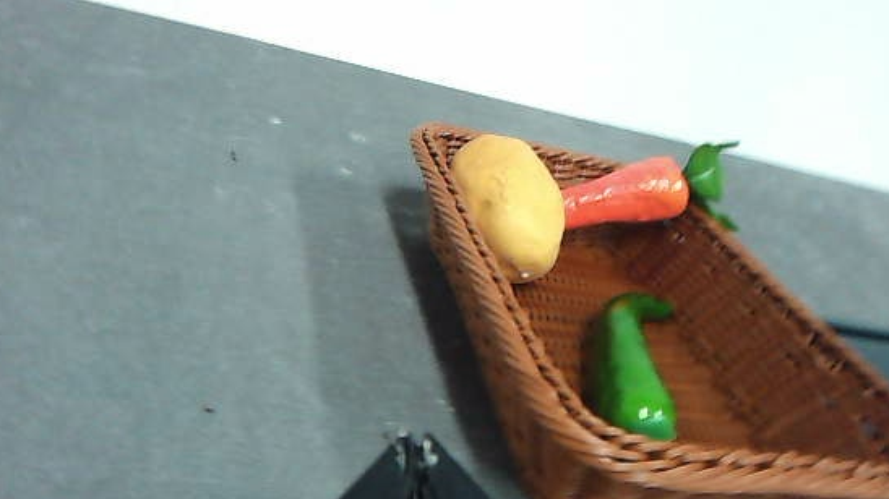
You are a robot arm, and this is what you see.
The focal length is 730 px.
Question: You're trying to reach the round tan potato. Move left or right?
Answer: right

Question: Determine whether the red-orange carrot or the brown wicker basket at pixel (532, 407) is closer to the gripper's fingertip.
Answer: brown wicker basket

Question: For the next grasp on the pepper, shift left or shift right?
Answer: right

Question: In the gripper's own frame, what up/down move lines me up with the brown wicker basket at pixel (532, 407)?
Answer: down: 4.9 cm

